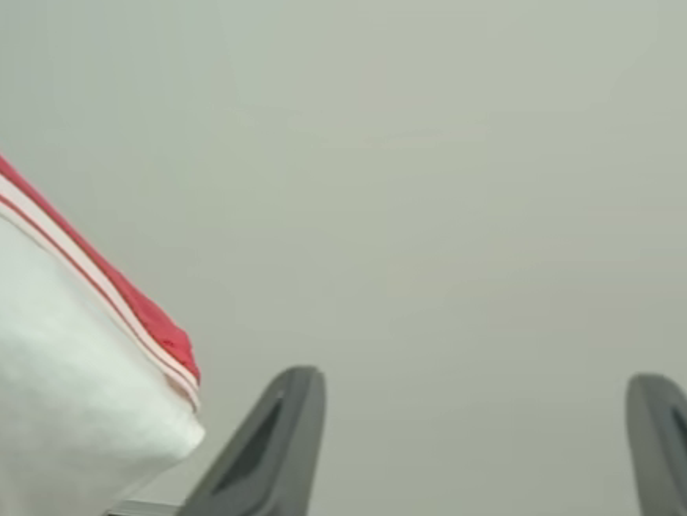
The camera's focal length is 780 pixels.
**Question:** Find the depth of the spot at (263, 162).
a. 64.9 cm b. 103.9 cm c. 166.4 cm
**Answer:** a.

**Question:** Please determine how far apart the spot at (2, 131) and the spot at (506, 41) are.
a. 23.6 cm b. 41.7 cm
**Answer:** b.

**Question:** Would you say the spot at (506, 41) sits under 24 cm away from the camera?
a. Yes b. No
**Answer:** b.

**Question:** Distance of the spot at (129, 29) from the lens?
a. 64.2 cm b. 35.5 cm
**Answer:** a.

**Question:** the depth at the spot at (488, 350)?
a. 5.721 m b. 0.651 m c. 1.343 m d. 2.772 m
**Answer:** b.

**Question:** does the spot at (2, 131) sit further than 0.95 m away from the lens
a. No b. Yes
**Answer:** a.

